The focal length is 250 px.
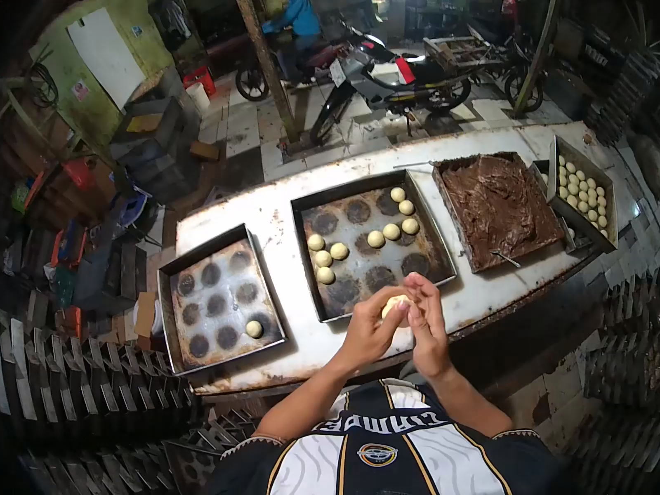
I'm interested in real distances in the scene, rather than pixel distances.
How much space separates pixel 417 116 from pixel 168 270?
267.7 cm

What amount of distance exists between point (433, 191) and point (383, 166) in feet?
0.693

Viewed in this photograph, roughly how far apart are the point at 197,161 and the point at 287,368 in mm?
2610

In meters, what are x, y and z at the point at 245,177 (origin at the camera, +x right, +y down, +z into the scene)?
(-0.846, -0.694, 2.359)

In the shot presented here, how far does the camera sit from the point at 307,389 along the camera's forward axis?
36.4 cm

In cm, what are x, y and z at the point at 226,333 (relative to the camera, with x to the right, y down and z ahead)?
(-34.5, 28.1, 75.2)

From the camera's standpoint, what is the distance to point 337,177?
0.927 meters

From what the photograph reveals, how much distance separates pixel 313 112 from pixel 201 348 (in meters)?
2.649

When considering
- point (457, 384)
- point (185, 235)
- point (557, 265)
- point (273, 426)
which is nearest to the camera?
point (457, 384)

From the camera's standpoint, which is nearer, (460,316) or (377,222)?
(460,316)

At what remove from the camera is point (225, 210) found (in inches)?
37.44

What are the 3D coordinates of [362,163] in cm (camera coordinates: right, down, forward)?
(12.4, -32.8, 94.1)

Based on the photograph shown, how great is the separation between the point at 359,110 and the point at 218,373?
2.471 metres

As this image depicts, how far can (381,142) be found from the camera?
2.379m

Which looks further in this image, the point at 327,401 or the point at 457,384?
the point at 327,401

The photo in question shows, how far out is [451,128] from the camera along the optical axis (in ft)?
7.802

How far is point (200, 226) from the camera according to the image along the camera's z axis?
950mm

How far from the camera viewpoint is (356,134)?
2.292m

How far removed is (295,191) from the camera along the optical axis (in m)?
0.929

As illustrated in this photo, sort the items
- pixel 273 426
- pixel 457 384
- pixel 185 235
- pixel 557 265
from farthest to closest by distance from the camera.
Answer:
pixel 185 235, pixel 557 265, pixel 273 426, pixel 457 384

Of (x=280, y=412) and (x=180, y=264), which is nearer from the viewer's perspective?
(x=280, y=412)

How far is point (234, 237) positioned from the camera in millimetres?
867

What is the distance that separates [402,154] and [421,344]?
2.669ft
